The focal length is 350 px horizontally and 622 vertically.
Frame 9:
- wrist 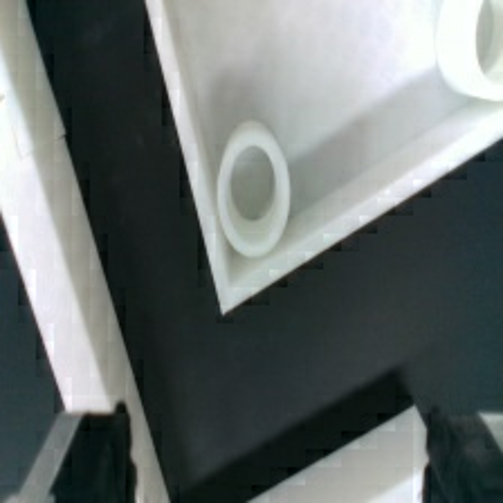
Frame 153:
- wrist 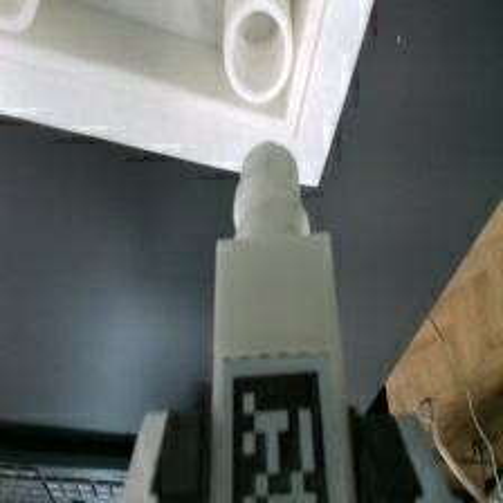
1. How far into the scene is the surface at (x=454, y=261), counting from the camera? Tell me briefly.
29.6 centimeters from the camera.
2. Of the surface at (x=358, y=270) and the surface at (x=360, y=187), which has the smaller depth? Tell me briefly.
the surface at (x=360, y=187)
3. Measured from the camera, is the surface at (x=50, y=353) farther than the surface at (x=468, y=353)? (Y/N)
N
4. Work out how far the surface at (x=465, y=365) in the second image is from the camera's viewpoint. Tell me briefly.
211.8 centimeters.
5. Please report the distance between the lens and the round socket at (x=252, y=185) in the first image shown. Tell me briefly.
18.4 centimeters from the camera.
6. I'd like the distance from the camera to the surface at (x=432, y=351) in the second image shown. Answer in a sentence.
I'd estimate 203.7 centimeters.
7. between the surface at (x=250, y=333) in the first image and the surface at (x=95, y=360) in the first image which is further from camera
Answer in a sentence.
The farther one is the surface at (x=250, y=333) in the first image.
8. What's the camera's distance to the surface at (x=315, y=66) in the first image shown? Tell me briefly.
17.5 centimeters or so.
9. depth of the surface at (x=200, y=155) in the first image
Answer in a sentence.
Its depth is about 16.6 centimeters.
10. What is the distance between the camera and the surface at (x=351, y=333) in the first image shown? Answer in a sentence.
The depth is 20.0 centimeters.
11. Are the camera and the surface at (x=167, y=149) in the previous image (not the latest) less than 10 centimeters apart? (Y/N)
N
